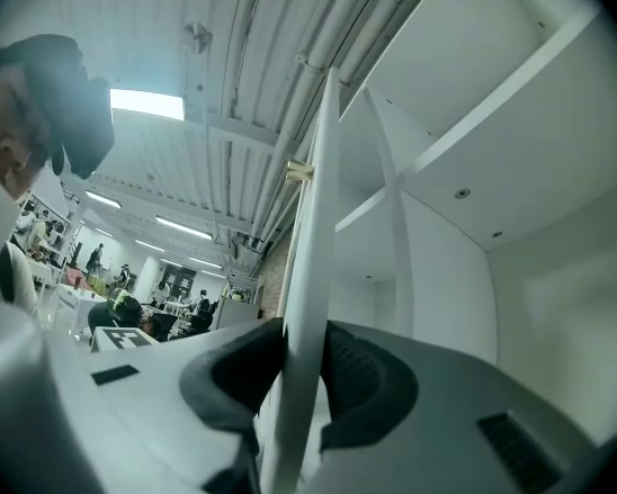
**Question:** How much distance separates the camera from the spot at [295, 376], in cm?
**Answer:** 8.3

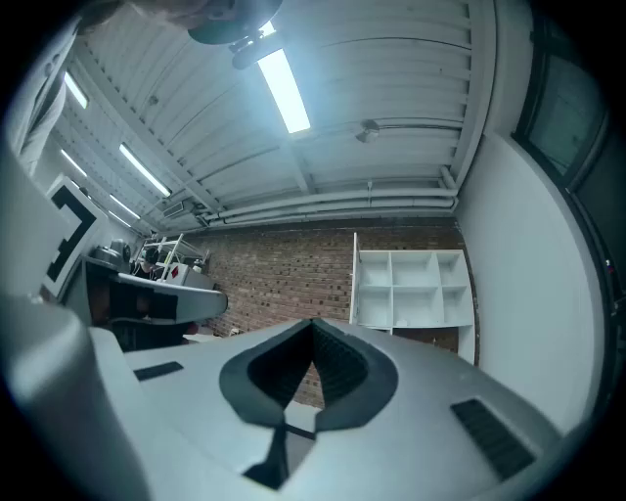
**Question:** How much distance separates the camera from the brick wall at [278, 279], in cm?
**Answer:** 179.1

